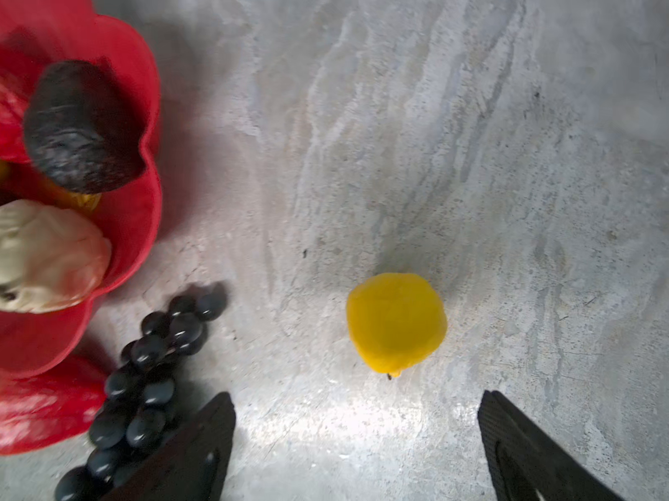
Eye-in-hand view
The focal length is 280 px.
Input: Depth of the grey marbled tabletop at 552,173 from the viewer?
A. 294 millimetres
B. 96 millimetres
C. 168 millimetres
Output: C.
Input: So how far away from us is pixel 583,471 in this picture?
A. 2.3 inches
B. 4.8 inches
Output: A.
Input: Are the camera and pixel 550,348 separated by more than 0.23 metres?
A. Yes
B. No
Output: B.
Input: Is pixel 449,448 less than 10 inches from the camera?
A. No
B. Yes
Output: B.
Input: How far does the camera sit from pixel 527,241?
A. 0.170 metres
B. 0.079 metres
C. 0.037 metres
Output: A.
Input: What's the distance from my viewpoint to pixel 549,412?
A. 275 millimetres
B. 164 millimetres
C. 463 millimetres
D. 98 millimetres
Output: B.
